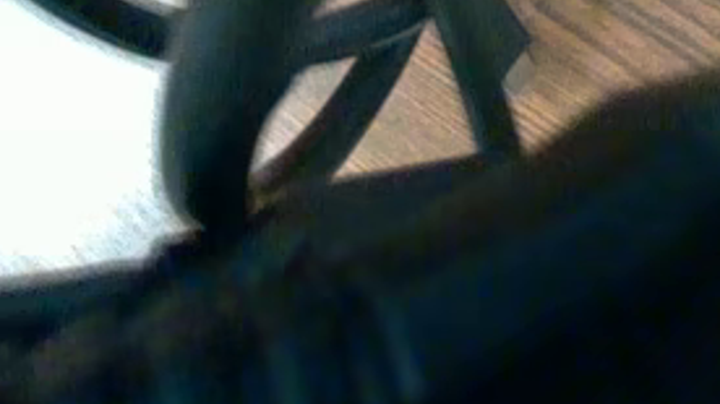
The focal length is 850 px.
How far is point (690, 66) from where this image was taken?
0.240 meters

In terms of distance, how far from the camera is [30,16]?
346mm

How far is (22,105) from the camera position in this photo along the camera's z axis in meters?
0.351

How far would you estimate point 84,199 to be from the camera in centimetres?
34.0

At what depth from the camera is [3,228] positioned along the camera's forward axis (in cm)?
36.0

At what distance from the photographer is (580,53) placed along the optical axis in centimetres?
25.3

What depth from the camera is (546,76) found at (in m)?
0.258
